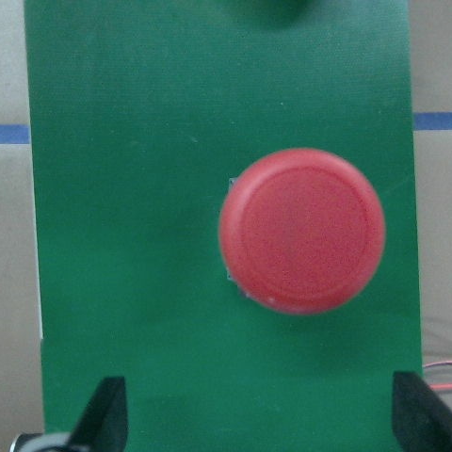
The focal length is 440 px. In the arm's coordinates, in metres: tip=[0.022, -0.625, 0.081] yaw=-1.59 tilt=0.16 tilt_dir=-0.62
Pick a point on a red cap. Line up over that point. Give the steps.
Red cap: pixel (301, 229)
Spot straight below the gripper: (254, 378)
Gap right in the image: about 0.013 m
Gap up in the image: about 0.056 m
Image right, in the arm's axes = (cos(yaw), sin(yaw)) = (cos(-1.59), sin(-1.59)) = (-0.019, -1.000)
Image up, in the arm's axes = (-sin(yaw), cos(yaw)) = (1.000, -0.019)
Move = gap right * image right + gap up * image up = 0.013 * (-0.019, -1.000) + 0.056 * (1.000, -0.019) = (0.056, -0.014) m
New position = tip + move = (0.022, -0.625) + (0.056, -0.014) = (0.078, -0.639) m
Distance to move = sqrt(0.056^2 + (-0.014)^2) = 0.058 m
Lined up to begin with (within 0.02 m)? 0.058 >= 0.02, so no
